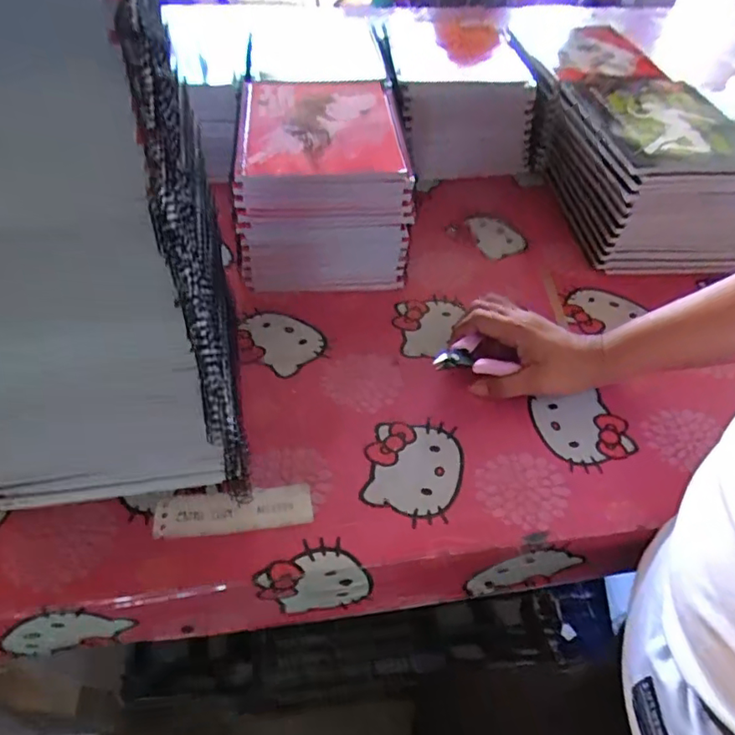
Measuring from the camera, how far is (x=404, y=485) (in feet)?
1.370

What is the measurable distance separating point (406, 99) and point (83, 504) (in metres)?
0.533

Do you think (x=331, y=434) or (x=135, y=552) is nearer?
(x=135, y=552)

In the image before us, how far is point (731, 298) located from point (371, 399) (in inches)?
10.93

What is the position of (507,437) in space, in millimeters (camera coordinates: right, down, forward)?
(111, 55, 451)

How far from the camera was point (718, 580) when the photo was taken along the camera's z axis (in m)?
0.264

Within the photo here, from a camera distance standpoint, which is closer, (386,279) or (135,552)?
(135,552)

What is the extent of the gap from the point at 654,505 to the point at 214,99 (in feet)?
1.829

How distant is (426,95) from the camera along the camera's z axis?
665 mm

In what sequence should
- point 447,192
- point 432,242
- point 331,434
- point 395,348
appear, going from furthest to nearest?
point 447,192 → point 432,242 → point 395,348 → point 331,434

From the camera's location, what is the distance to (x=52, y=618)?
361mm

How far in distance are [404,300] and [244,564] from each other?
0.293 metres

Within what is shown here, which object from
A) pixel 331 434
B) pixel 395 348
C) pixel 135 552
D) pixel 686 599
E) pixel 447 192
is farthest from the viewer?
pixel 447 192

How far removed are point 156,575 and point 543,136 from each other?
0.631 m

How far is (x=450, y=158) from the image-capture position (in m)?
0.708

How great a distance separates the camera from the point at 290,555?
37.7cm

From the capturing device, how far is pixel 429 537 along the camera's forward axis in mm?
388

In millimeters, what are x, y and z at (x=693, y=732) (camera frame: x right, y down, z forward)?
(164, 184, 287)

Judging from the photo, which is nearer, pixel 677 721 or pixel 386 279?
pixel 677 721

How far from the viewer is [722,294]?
0.418m

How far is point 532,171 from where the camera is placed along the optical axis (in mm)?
711

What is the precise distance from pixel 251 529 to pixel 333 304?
24.2 cm

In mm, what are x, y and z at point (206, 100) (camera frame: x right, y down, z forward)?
(-167, -277, 589)
